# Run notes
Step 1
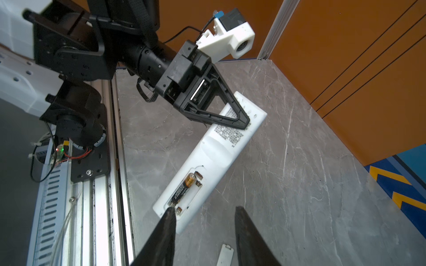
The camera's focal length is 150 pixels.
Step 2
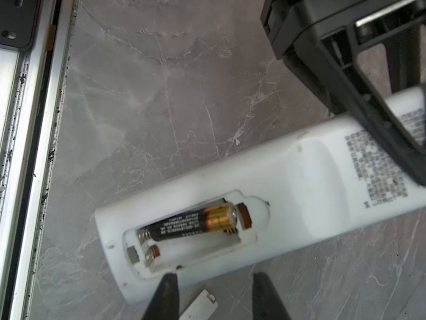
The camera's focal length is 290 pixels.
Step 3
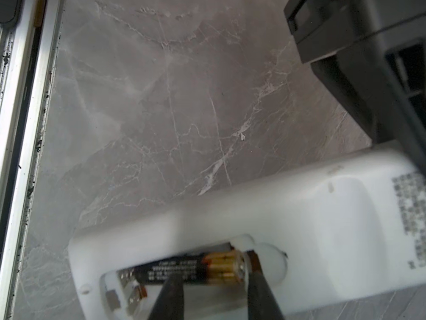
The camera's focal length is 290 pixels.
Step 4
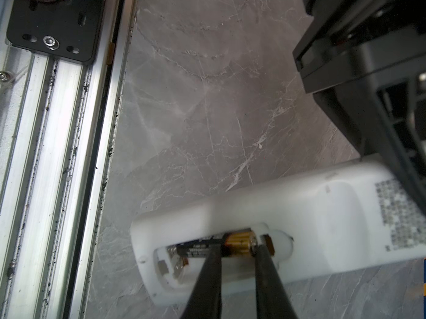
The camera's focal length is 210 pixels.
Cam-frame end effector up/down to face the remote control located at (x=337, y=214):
up
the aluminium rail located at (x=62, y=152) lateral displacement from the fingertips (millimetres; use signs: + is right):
-190
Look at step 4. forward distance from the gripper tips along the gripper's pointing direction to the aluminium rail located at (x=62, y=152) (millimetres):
130
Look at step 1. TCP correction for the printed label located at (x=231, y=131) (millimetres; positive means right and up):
30, 1
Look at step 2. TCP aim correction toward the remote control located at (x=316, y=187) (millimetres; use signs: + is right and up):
44, 7
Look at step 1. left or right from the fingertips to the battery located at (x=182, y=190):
left
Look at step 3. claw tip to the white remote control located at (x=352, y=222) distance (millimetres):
50
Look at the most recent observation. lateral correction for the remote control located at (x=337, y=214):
right
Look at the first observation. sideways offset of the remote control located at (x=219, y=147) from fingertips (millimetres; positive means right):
16
